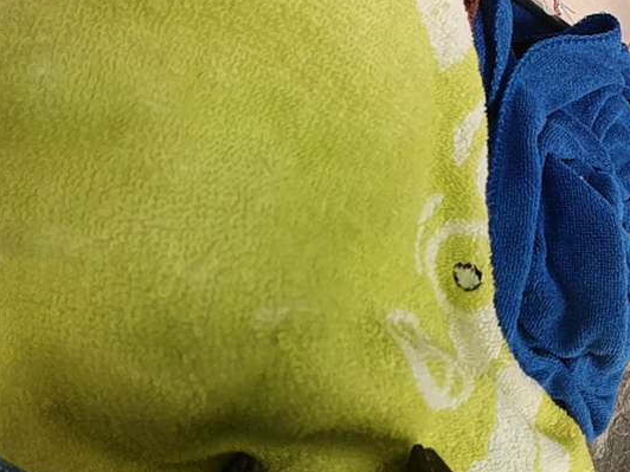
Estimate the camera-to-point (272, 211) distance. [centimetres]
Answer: roughly 7.0 cm
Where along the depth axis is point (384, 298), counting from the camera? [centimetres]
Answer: roughly 9.7 cm
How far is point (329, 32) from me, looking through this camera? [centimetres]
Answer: roughly 6.8 cm
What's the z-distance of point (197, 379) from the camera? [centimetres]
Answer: roughly 6.3 cm
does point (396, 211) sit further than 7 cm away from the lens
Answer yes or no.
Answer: yes
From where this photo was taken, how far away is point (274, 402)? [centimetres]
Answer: roughly 7.2 cm
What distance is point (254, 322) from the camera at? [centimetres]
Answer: roughly 6.9 cm
